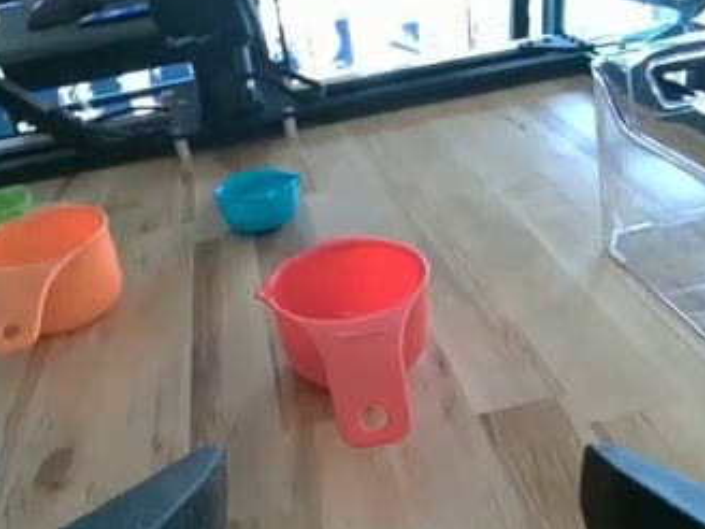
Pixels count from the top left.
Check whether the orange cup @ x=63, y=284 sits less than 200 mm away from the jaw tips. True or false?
False
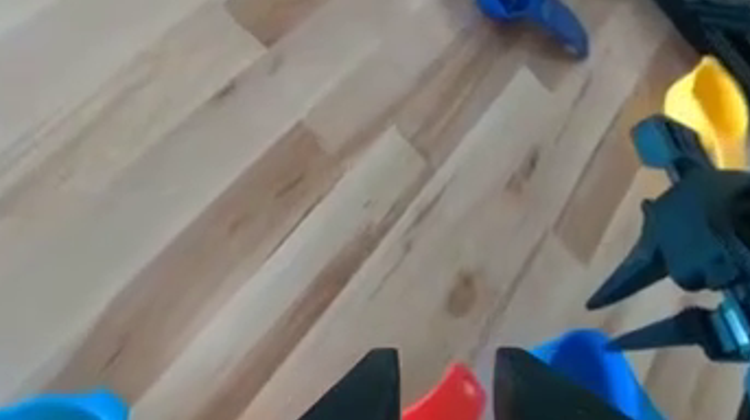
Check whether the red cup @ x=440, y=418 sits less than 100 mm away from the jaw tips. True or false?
False
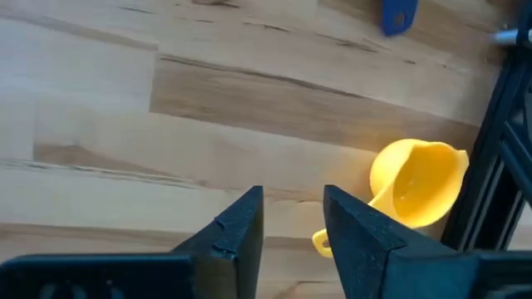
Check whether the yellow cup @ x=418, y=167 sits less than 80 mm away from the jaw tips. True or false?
False
